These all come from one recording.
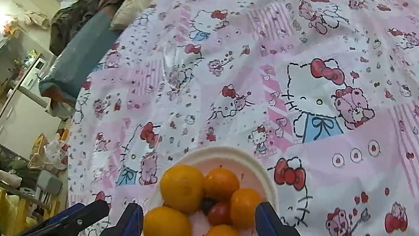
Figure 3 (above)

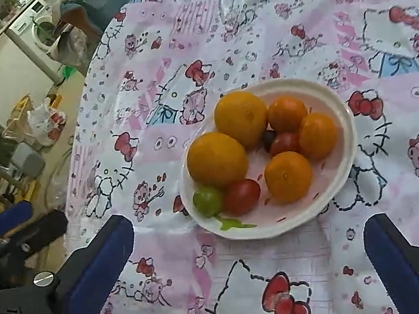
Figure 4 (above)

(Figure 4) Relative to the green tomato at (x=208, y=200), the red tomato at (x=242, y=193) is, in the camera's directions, 3.3 cm to the right, 0.6 cm up and 0.5 cm forward.
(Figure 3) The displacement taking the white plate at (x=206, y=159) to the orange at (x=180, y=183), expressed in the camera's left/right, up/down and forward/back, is 3.3 cm to the left, 2.9 cm down and 3.5 cm back.
